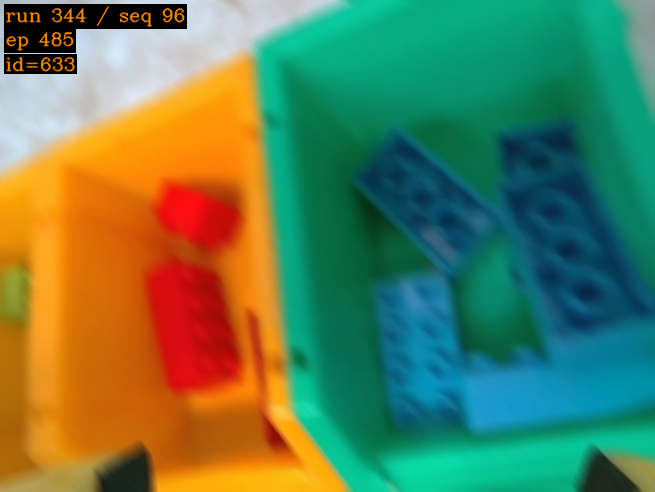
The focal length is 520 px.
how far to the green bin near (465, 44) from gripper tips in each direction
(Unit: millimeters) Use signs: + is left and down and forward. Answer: (-41, -70, +151)
